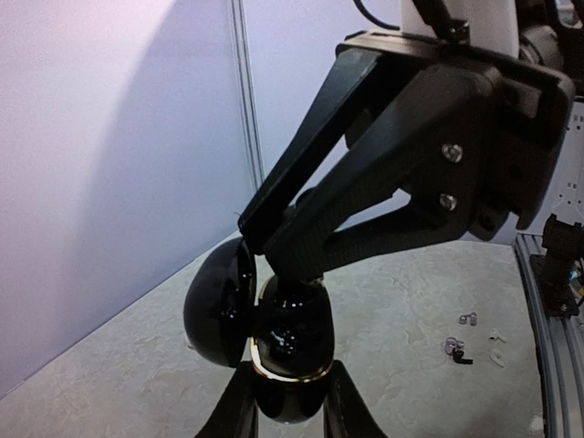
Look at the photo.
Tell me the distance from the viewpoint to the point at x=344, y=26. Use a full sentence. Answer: The range from the camera to the point at x=344, y=26 is 25.6 inches.
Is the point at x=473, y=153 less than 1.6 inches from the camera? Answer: no
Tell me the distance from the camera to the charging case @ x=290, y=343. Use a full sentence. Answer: The charging case @ x=290, y=343 has a depth from the camera of 3.2 inches.
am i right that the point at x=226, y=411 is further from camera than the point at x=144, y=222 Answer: no
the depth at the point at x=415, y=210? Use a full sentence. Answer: Relative to the camera, the point at x=415, y=210 sits at a depth of 4.2 inches.
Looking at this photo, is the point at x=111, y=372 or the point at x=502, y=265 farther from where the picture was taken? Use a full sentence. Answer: From the camera's viewpoint, the farther of the point at x=111, y=372 and the point at x=502, y=265 is the point at x=502, y=265.
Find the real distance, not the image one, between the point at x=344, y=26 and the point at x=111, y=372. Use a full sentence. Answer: The distance from the point at x=344, y=26 to the point at x=111, y=372 is 33.5 inches.
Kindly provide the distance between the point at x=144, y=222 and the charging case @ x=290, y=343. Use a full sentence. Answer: The distance separating the point at x=144, y=222 and the charging case @ x=290, y=343 is roughly 23.7 inches.
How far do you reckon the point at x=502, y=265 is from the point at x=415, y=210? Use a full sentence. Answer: Between the point at x=502, y=265 and the point at x=415, y=210, the distance is 22.9 inches.
